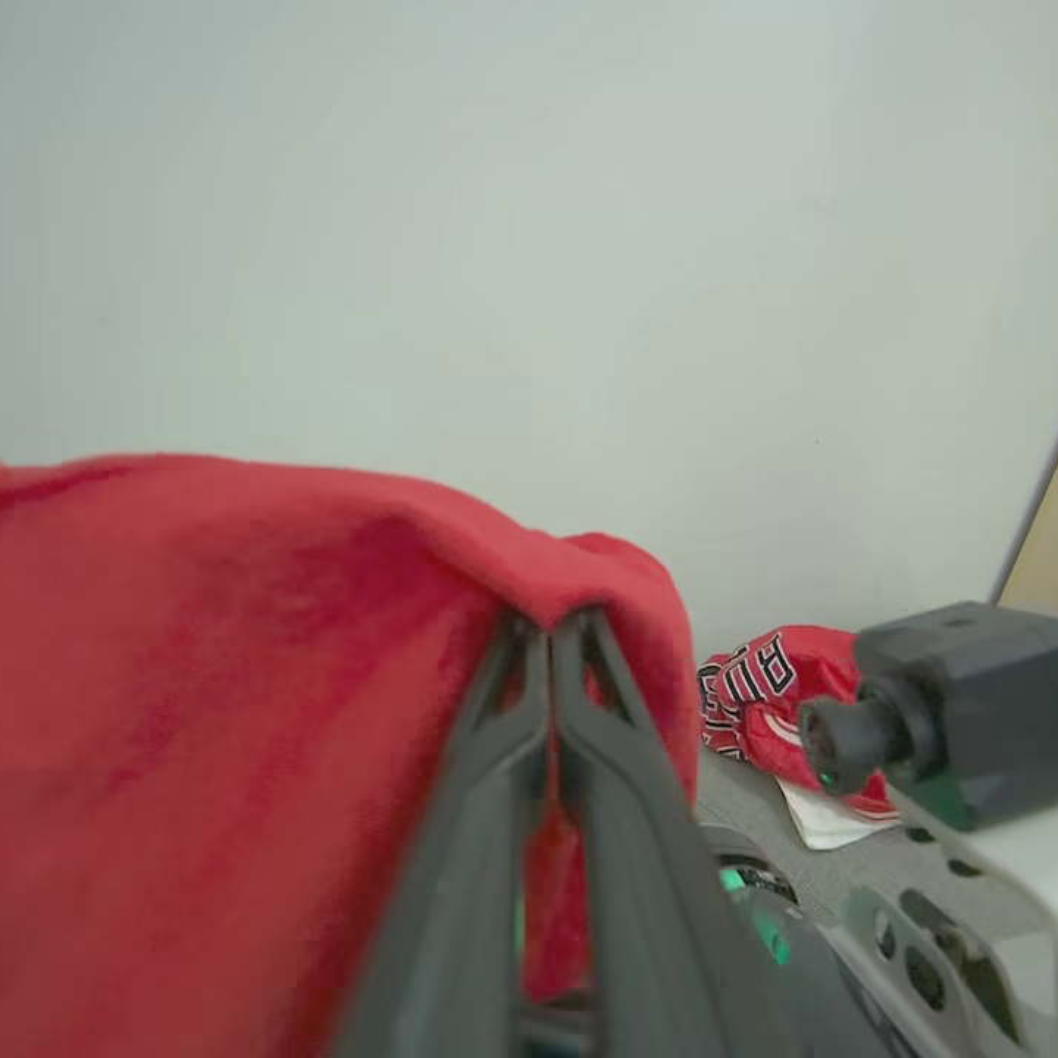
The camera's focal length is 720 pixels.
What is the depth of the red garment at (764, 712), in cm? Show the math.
Real size ~ 12.7 cm
Endpoints: (747, 761), (797, 626)
Size in the image = sqrt((797 - 747)**2 + (761 - 626)**2) = 144 px
Depth = focal length * real size / size in the image = 720 * 12.7 / 144 = 63.5 cm
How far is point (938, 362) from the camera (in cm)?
116.0
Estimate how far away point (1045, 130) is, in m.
1.083
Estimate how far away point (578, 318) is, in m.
0.739
